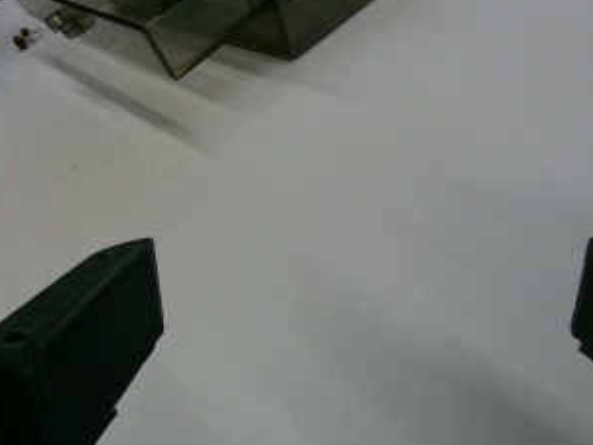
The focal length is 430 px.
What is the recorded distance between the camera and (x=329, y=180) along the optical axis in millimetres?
196

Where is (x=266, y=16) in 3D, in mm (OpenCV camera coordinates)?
(-17, -125, 260)

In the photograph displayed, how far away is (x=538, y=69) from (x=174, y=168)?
0.645 ft

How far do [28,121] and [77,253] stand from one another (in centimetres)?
15.8

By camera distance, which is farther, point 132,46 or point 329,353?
point 132,46

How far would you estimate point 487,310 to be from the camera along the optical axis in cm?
13.7

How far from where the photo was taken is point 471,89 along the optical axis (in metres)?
0.214

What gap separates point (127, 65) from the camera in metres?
0.331

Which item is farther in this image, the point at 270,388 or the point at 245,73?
the point at 245,73

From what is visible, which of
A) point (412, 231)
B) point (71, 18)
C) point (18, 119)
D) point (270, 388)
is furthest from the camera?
point (18, 119)

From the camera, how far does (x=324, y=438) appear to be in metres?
0.126

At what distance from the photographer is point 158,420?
142 millimetres

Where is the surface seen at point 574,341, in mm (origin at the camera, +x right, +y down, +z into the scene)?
(84, 36, 124)

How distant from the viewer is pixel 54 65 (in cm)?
36.7

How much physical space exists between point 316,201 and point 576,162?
0.358 ft

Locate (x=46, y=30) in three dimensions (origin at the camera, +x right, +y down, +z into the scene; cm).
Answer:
(-24.1, -18.6, 42.9)

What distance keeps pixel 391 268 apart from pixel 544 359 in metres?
0.057

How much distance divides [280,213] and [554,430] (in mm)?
126

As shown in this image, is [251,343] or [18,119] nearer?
[251,343]

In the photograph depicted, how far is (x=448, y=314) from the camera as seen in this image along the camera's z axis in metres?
0.140

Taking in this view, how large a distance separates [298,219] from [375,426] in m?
0.089

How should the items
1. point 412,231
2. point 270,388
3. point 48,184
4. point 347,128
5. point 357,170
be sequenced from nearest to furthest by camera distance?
point 270,388
point 412,231
point 357,170
point 347,128
point 48,184

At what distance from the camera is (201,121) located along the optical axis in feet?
0.839
